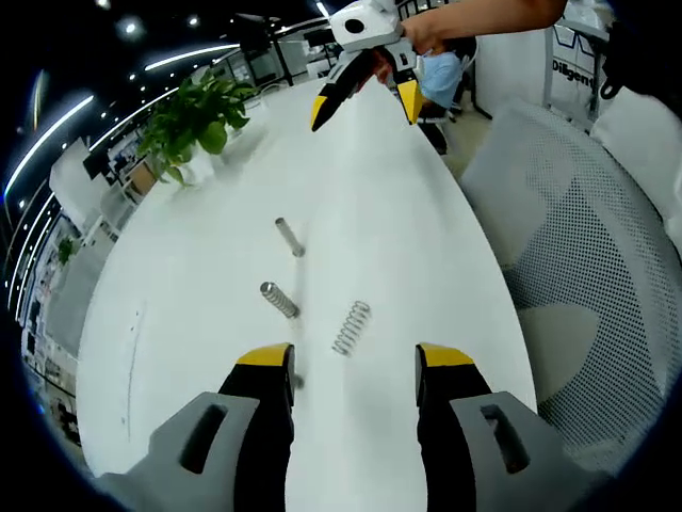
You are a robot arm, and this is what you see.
[request] For this image, determine the depth of point [269, 66]. Roughly is fine.
[reply] I'd say 366 cm.
[request] Relative to the camera, is point [387, 171] nearer than point [239, 337]? (yes/no)
[reply] no
[request] Depth to point [514, 195], please. Roughly is fine.
[reply] Approximately 21 cm.
[request] Which of the two, point [398, 169] or point [386, 358], is further from the camera?
[reply] My answer is point [398, 169].
[request] Where along the depth axis is point [287, 405], counting from the camera? Roughly is fine.
[reply] I'd estimate 7 cm.
